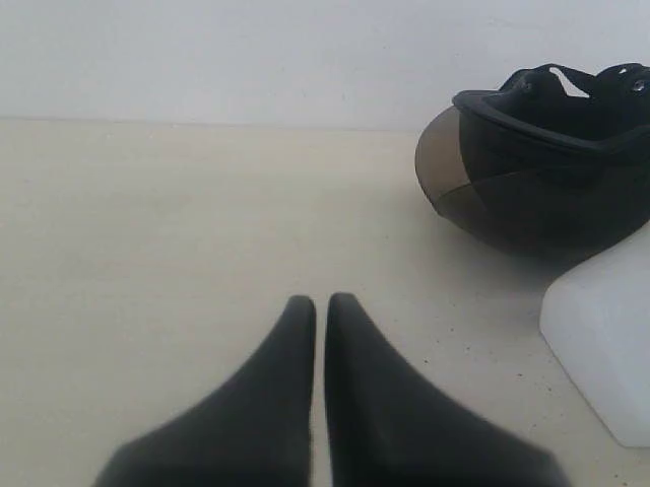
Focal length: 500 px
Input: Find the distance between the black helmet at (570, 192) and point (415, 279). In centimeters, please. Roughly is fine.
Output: 16 centimeters
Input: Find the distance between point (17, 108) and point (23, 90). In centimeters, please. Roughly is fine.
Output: 3 centimeters
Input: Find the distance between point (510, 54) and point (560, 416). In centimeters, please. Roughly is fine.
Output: 51 centimeters
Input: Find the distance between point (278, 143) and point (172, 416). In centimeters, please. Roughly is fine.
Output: 42 centimeters
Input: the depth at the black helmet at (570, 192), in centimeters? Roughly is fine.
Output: 33 centimeters
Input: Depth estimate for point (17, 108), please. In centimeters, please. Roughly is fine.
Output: 68 centimeters
